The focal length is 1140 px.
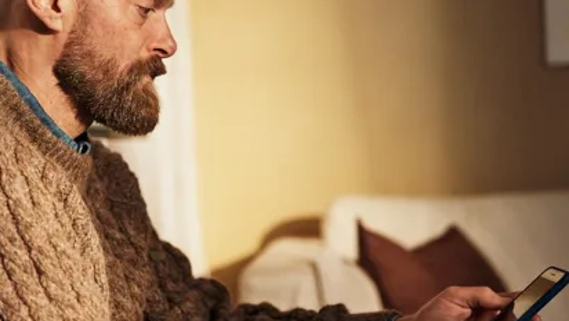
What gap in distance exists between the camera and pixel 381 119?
11.0 ft

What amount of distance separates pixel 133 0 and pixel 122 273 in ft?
1.31

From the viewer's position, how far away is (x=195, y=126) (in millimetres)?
3276

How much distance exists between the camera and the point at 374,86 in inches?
132

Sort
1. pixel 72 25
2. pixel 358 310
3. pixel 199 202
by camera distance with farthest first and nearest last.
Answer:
pixel 199 202 → pixel 358 310 → pixel 72 25

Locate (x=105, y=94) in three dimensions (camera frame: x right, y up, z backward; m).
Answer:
(-0.21, 0.08, -1.35)

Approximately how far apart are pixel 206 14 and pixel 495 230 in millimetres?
1008

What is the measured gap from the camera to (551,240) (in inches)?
119

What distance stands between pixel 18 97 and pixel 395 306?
5.31 ft

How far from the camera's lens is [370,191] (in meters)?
3.36

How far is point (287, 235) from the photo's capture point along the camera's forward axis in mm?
3318

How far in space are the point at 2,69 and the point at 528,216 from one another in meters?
2.02

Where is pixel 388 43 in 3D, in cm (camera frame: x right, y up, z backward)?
(30, 34, -334)

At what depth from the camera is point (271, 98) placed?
330 centimetres

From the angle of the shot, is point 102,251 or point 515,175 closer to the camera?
point 102,251

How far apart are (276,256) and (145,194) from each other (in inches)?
14.4

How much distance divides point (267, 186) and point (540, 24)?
93cm

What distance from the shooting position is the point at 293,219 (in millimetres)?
3325

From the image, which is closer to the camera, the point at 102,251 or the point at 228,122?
the point at 102,251

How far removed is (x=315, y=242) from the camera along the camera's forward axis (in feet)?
9.85

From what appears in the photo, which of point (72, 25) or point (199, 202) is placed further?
point (199, 202)

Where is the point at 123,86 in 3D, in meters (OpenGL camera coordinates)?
(-0.19, 0.09, -1.37)

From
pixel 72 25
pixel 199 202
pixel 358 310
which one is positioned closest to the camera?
pixel 72 25
